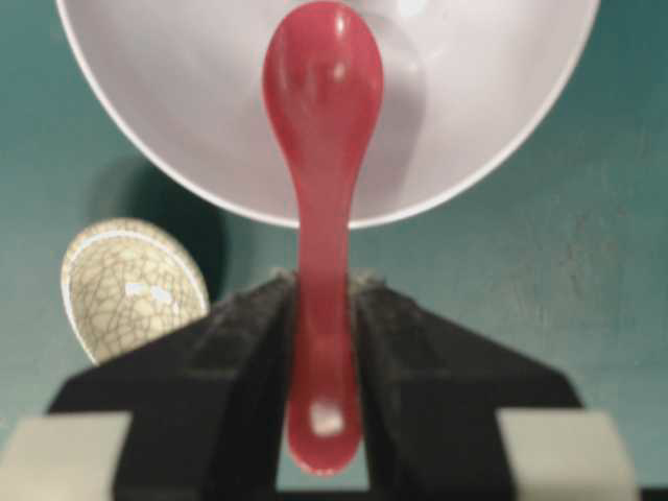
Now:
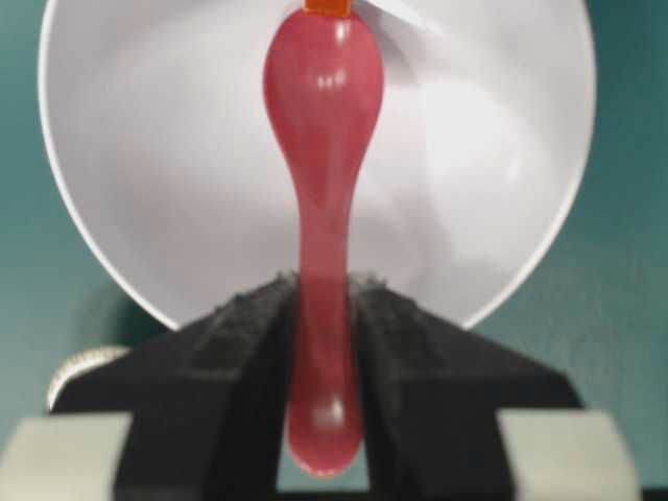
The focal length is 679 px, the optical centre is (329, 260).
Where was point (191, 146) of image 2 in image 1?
[200, 15]
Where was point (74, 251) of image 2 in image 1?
[85, 132]
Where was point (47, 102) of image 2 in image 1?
out of view
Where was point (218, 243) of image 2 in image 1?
[227, 112]
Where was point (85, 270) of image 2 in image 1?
[95, 152]
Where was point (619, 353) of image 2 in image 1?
[619, 235]
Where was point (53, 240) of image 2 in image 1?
[64, 121]
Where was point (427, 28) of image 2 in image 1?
out of view
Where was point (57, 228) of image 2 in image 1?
[68, 108]
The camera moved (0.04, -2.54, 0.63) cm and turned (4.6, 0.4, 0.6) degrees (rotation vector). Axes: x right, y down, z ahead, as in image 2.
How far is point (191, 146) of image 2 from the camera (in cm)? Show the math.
Match in image 1: (200, 15)
Lens distortion: small
Without the rotation = (200, 15) rotated by (-4.6, -0.4, -0.6) degrees = (196, 76)
Parallax in y = 76 − 146 = -70 px
Pixels from centre = 76 − 260 = -184 px
Depth = (focal length × move down − pixels from centre × move ahead) ÷ parallax = (679 × (-2.54) − (-184) × 0.63) ÷ (-70) = (-1724.66 − (-115.92)) ÷ (-70) = -1608.74 ÷ (-70) = 23.0 cm
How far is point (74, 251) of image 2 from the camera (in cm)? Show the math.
Match in image 1: (85, 132)
Lens distortion: small
Without the rotation = (85, 132) rotated by (-4.6, -0.4, -0.6) degrees = (81, 190)
Parallax in y = 190 − 251 = -61 px
Pixels from centre = 190 − 260 = -70 px
Depth = (focal length × move down − pixels from centre × move ahead) ÷ parallax = (679 × (-2.54) − (-70) × 0.63) ÷ (-61) = (-1724.66 − (-44.1)) ÷ (-61) = -1680.56 ÷ (-61) = 27.6 cm
